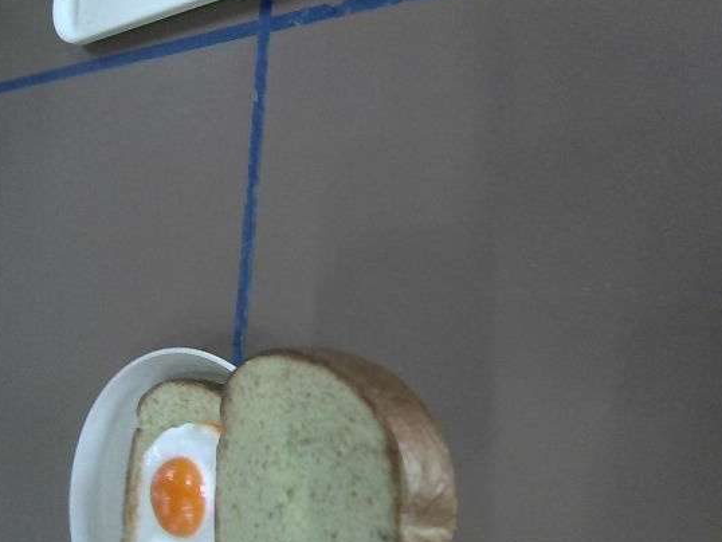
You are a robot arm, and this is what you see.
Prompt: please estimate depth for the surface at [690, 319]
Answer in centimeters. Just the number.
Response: 25.9

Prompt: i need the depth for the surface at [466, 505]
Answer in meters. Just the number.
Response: 0.299

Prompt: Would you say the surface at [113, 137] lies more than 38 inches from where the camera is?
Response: no

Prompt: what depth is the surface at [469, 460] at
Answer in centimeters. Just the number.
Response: 30.1

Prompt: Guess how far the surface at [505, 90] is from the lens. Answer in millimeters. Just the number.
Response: 311

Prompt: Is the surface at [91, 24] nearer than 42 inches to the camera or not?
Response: yes

